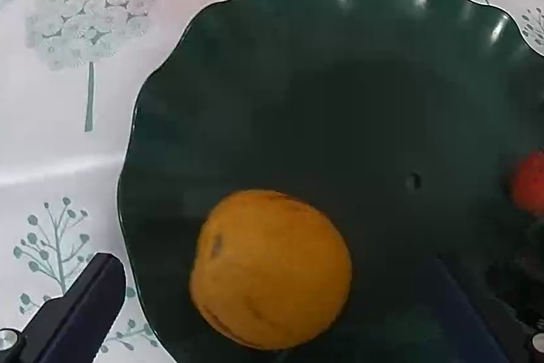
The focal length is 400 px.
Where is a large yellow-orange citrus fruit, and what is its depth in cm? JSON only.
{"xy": [271, 273], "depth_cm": 11.1}
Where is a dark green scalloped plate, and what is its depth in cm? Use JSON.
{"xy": [353, 88], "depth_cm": 18.8}
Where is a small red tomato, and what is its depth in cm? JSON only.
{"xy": [542, 186], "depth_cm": 14.6}
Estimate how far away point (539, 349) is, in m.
0.062
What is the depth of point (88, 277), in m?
0.094
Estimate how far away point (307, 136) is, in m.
0.178
